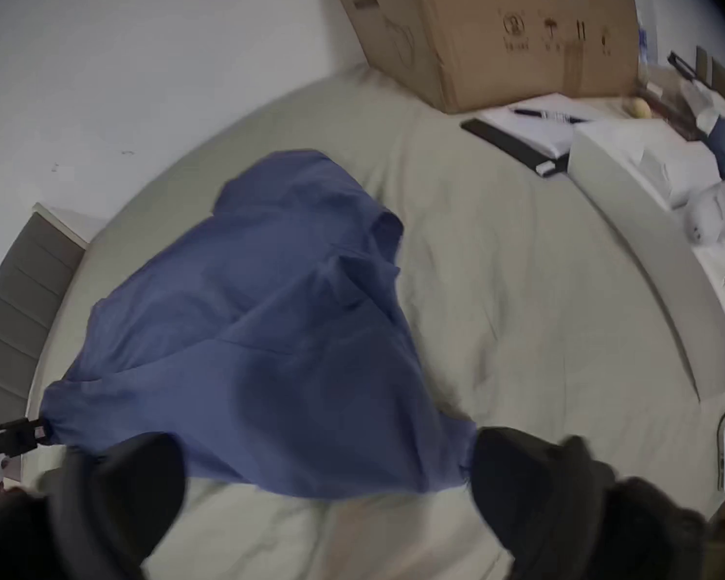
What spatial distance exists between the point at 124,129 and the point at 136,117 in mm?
69

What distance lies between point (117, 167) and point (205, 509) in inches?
48.38

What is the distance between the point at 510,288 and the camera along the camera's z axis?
0.21 metres

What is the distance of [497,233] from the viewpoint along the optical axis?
23.8 centimetres

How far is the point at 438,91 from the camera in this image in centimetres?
37.0

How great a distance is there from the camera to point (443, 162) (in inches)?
12.30

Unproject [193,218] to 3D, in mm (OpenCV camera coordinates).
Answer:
(-311, -139, 442)

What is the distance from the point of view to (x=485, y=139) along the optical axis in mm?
316

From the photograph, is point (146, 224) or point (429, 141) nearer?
point (429, 141)

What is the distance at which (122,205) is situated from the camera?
34.10 inches

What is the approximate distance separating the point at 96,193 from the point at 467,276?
1.40m

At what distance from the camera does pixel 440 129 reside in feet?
1.17

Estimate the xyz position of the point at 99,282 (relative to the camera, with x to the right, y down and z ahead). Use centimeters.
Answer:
(-70.2, -3.2, 51.3)

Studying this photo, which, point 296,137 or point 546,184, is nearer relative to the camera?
point 546,184

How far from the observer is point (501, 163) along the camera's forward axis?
286 mm

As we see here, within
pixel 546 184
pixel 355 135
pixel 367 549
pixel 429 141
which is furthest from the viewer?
pixel 355 135

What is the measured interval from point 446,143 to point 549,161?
0.444 ft

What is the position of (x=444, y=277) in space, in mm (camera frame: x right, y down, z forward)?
(70, -11, 231)

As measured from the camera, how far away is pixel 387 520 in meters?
0.14

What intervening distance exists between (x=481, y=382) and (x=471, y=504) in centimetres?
8.4

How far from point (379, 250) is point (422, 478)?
185 mm

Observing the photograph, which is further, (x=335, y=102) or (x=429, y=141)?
(x=335, y=102)

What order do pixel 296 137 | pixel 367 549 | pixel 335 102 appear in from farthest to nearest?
pixel 335 102
pixel 296 137
pixel 367 549
